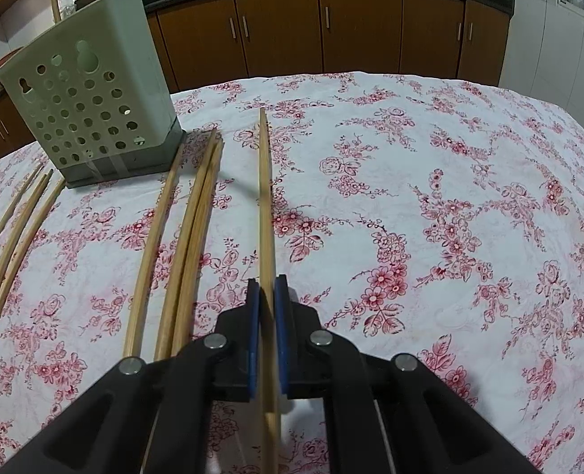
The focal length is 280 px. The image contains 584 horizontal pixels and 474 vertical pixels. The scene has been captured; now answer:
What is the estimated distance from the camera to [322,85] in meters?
0.27

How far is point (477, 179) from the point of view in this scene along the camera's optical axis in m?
0.17

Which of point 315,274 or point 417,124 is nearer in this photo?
point 315,274

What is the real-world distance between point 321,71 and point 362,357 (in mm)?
1406

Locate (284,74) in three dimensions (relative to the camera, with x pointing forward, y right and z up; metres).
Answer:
(1.191, -0.022, 0.800)

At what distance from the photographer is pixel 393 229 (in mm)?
151

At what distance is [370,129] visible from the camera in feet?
0.71

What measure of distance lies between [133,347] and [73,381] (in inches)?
1.98

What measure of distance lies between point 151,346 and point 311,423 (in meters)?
0.08

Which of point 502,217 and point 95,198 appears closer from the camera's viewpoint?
point 502,217

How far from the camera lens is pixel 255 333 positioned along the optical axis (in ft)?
0.29

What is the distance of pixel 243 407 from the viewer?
100 mm

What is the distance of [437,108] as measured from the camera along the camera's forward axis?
242 mm

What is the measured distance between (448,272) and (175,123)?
0.738 ft

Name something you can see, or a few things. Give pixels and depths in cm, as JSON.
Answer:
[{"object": "green holder", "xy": [89, 107], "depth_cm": 14.0}, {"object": "counter", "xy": [469, 196], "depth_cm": 16.3}]

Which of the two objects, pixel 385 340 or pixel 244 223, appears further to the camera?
pixel 244 223

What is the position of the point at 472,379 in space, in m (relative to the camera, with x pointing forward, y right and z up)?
(0.095, 0.086, -0.068)

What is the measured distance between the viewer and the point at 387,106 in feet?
0.79
